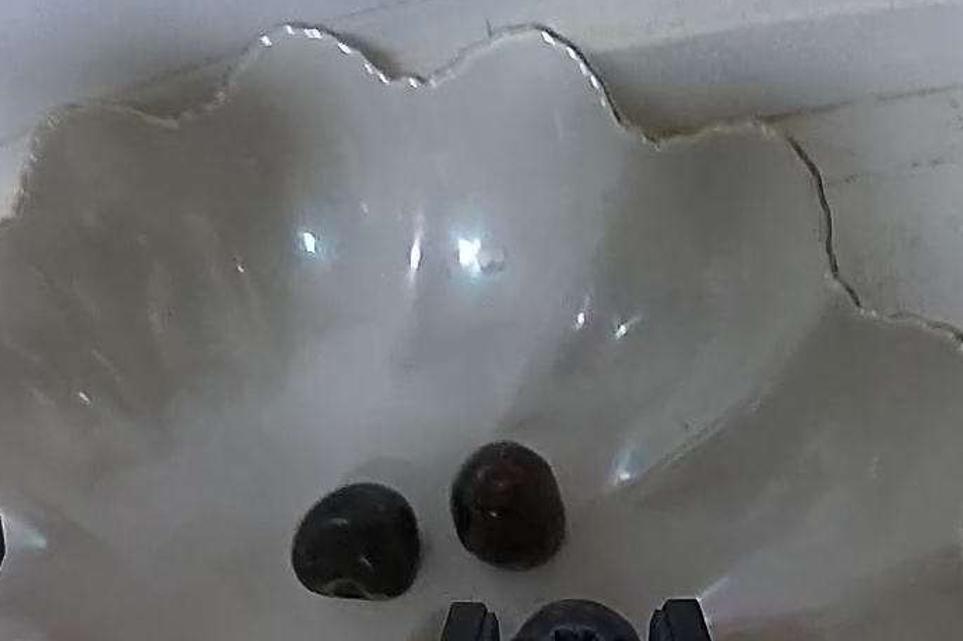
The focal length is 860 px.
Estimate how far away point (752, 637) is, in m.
0.178
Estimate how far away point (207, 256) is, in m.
0.211
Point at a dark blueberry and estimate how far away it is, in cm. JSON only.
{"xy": [354, 548], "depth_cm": 18.2}
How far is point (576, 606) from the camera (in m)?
0.123
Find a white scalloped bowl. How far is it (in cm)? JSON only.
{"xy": [292, 289], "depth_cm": 21.8}
